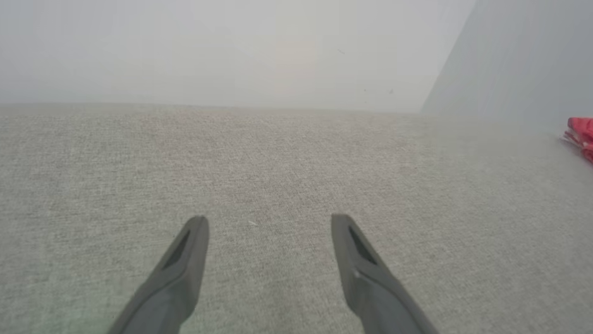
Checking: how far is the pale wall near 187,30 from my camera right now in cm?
41.1
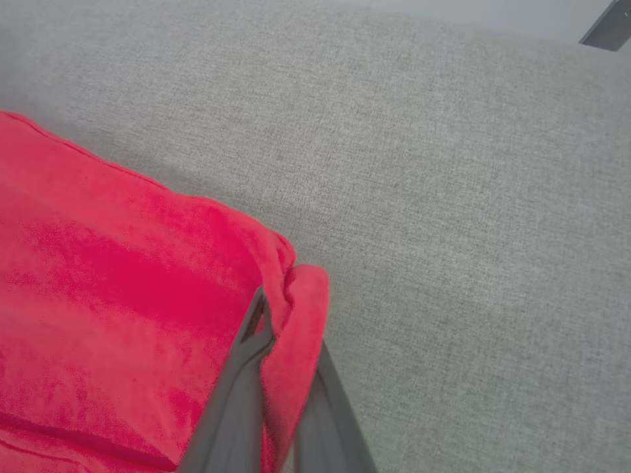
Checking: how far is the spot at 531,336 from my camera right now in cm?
16.7
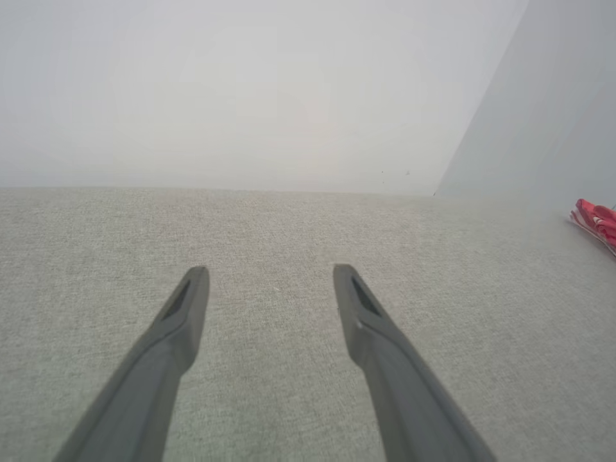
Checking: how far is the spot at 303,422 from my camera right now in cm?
15.1
